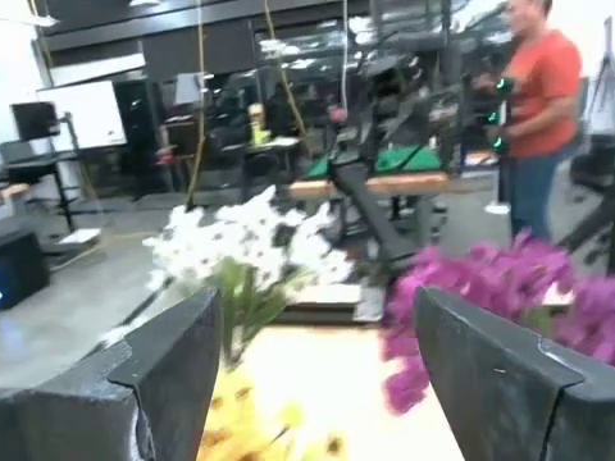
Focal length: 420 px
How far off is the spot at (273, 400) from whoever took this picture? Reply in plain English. Roughly 2.2 feet from the viewpoint.
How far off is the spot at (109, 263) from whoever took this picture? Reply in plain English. Roughly 12.5 feet from the viewpoint.
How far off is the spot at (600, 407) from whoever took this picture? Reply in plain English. Roughly 0.2 feet from the viewpoint.
